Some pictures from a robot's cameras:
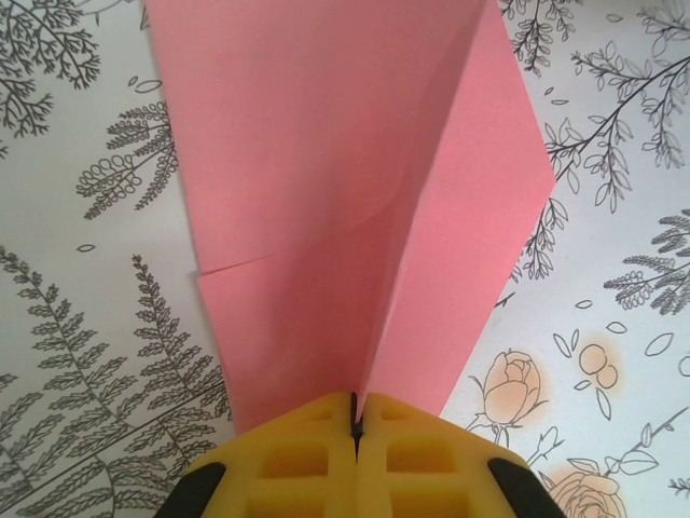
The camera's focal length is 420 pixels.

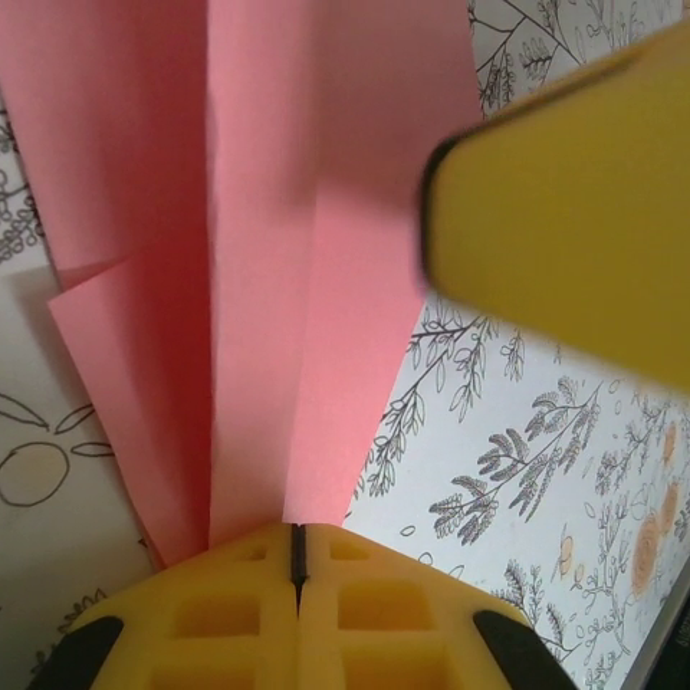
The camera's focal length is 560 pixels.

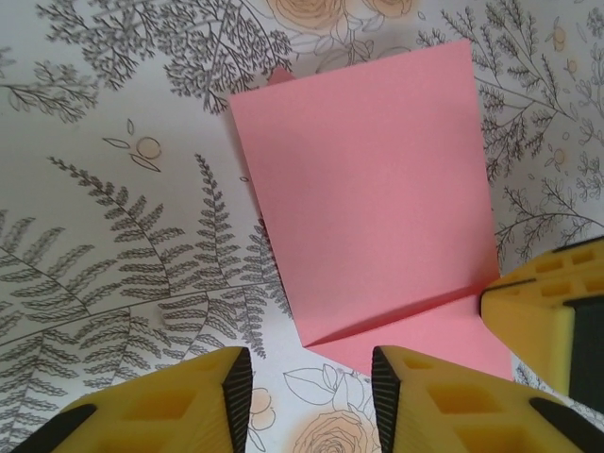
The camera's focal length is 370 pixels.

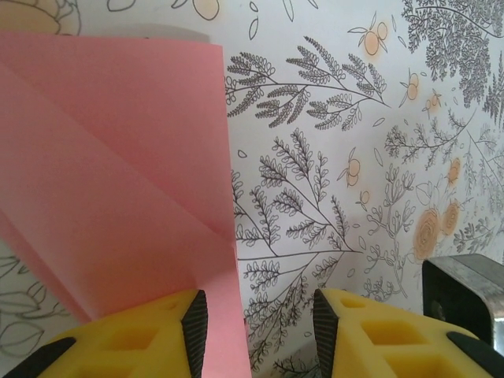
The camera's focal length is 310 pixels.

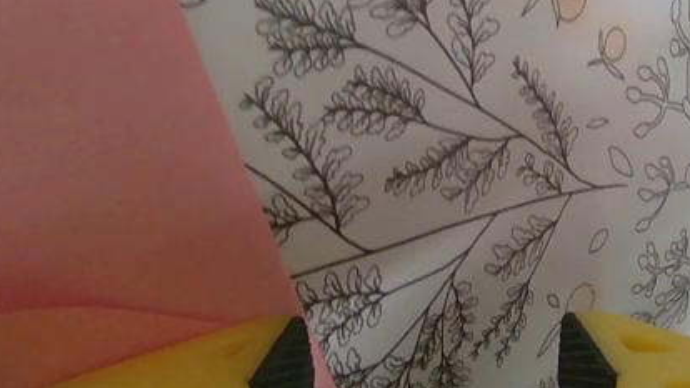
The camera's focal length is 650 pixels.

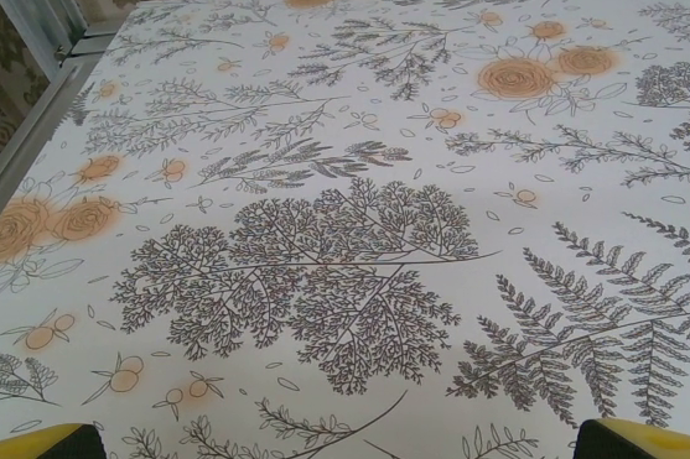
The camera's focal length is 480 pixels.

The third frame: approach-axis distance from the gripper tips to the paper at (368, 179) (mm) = 66
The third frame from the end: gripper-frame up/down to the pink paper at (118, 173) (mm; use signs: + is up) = 40
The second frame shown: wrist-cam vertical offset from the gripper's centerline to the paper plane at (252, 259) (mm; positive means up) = 47
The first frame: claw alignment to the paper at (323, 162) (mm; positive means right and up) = -8, 48
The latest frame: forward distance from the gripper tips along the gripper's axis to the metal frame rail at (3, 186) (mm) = 206
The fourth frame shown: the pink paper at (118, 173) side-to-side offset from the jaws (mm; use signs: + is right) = -39
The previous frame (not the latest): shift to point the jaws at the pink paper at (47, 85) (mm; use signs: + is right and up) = -41, 44
